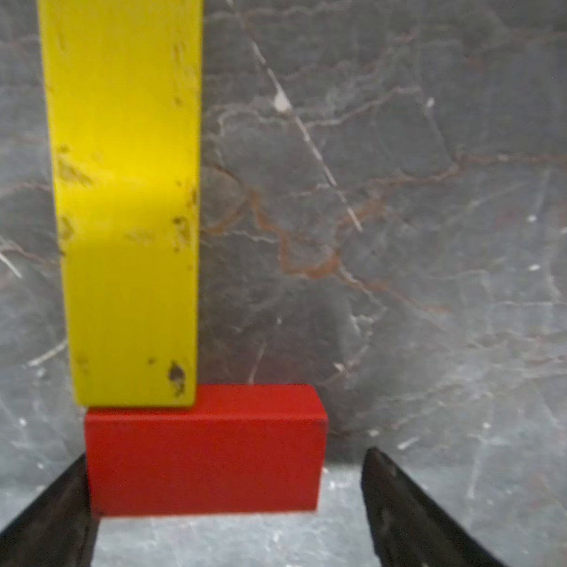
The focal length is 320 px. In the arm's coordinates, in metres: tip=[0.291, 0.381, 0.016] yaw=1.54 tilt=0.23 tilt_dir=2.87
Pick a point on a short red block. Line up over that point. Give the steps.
Short red block: pixel (204, 451)
Spot straight below the gripper: (243, 465)
Gap right in the picture ≈ -0.011 m
Gap up in the picture ≈ 0.018 m
Picture right, in the arm's axes = (cos(yaw), sin(yaw)) = (cos(1.54), sin(1.54)) = (0.031, 1.000)
Picture up, in the arm's axes = (-sin(yaw), cos(yaw)) = (-1.000, 0.031)
Move = gap right * picture right + gap up * picture up = -0.011 * (0.031, 1.000) + 0.018 * (-1.000, 0.031) = (-0.018, -0.010) m
Target = tip + move = (0.291, 0.381) + (-0.018, -0.010) = (0.273, 0.371) m
Distance to move = sqrt((-0.018)^2 + (-0.010)^2) = 0.021 m
Lined up before moving (within 0.02 m)? 0.021 >= 0.02, so no
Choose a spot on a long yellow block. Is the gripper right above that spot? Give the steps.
Long yellow block: pixel (126, 196)
Spot straight below the gripper: (243, 465)
Gap right in the picture ≈ -0.024 m
Gap up in the picture ≈ 0.072 m
Picture right, in the arm's axes = (cos(yaw), sin(yaw)) = (cos(1.54), sin(1.54)) = (0.031, 1.000)
Picture up, in the arm's axes = (-sin(yaw), cos(yaw)) = (-1.000, 0.031)
Move = gap right * picture right + gap up * picture up = -0.024 * (0.031, 1.000) + 0.072 * (-1.000, 0.031) = (-0.073, -0.022) m
Target = tip + move = (0.291, 0.381) + (-0.073, -0.022) = (0.218, 0.359) m
Distance to move = sqrt((-0.073)^2 + (-0.022)^2) = 0.076 m
Lined up (within 0.02 m)? 0.076 >= 0.02, so no
